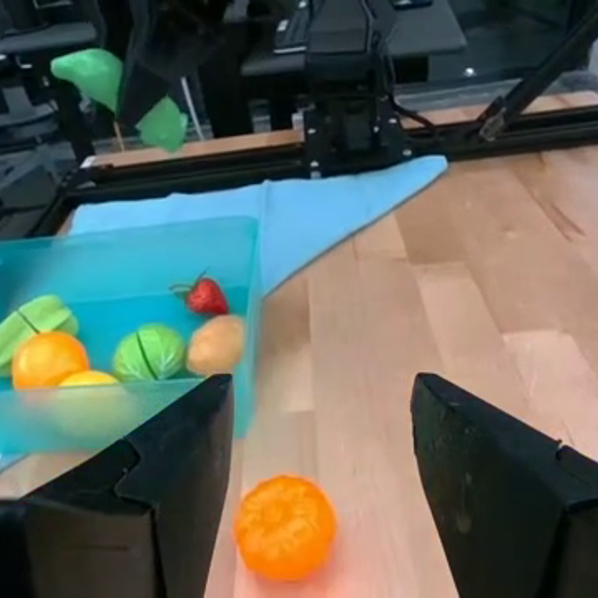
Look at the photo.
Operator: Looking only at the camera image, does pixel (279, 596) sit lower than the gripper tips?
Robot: Yes.
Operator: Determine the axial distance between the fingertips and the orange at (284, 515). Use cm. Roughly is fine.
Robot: 11 centimetres from the fingertips.
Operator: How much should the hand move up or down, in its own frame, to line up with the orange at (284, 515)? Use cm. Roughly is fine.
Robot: Shift 13 centimetres down.
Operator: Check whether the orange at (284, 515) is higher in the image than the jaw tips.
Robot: No.
